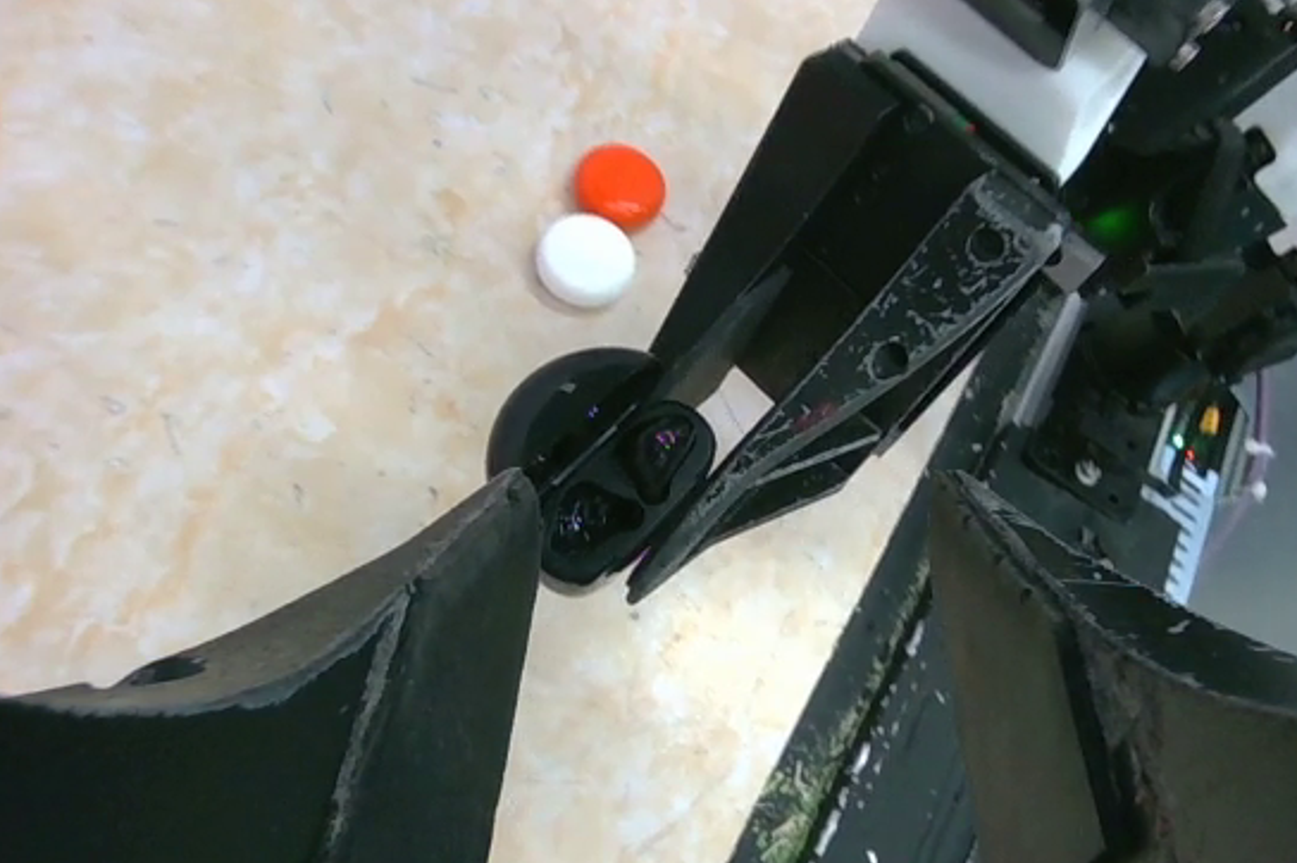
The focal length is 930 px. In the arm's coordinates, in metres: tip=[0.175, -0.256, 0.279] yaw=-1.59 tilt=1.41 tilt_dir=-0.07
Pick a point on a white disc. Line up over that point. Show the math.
White disc: pixel (587, 261)
Where the gripper would land: (550, 748)
Error right in the image ≈ -0.007 m (measured in the arm's xy plane; from this camera angle, the point appears right of the landing spot)
Error up in the image ≈ 0.219 m
Image right, in the arm's axes = (cos(yaw), sin(yaw)) = (cos(-1.59), sin(-1.59)) = (-0.019, -1.000)
Image up, in the arm's axes = (-sin(yaw), cos(yaw)) = (1.000, -0.019)
Move = error right · image right + error up · image up = -0.007 · (-0.019, -1.000) + 0.219 · (1.000, -0.019) = (0.219, 0.003) m
New position = tip + move = (0.175, -0.256) + (0.219, 0.003) = (0.394, -0.253) m
Distance to move = √(0.219² + 0.003²) = 0.219 m
Lined up already (within 0.02 m)? 0.219 ≥ 0.02, so no
